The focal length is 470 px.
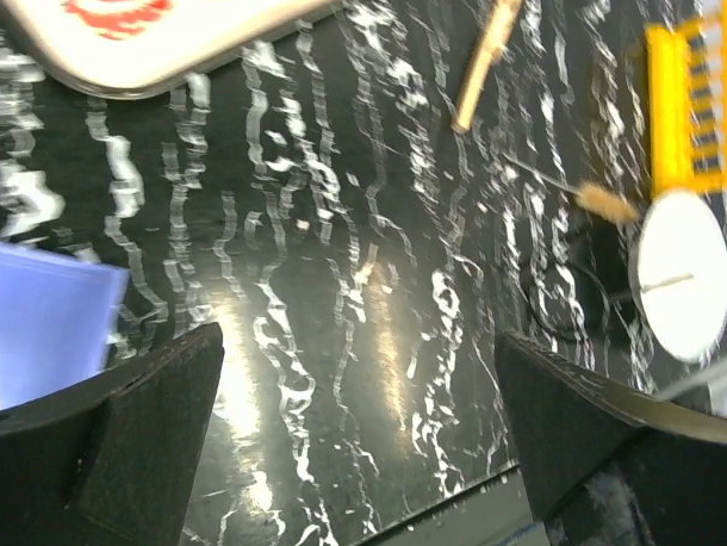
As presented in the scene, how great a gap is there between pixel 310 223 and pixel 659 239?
44.8cm

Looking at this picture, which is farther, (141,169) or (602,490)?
(141,169)

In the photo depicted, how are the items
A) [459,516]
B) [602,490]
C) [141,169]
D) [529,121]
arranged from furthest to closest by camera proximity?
[529,121], [459,516], [141,169], [602,490]

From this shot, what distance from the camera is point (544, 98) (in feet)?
1.659

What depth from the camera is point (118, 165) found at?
298 millimetres

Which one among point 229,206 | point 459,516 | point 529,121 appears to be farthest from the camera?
point 529,121

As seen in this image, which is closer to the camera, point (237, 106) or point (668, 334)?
point (237, 106)

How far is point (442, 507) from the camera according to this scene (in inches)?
16.18

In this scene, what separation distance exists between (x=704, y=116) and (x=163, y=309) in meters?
0.743

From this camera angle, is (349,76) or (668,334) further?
(668,334)

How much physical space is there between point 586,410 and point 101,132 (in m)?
0.314

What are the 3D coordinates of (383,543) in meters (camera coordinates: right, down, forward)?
(0.016, 0.223, 0.377)

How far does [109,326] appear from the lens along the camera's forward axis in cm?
26.4

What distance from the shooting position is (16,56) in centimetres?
27.4

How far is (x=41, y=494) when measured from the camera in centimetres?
6.4

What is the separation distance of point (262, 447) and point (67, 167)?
0.225 metres

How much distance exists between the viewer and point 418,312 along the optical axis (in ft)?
1.339

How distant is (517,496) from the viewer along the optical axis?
454 mm

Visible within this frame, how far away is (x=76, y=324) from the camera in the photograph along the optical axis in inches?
10.97

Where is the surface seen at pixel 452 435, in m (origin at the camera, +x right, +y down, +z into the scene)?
(0.081, 0.149, 0.421)

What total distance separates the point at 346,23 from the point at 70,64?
0.697 ft

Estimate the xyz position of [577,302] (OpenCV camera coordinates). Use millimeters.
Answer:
(240, 33, 517)

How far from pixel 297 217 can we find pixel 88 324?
15.8cm
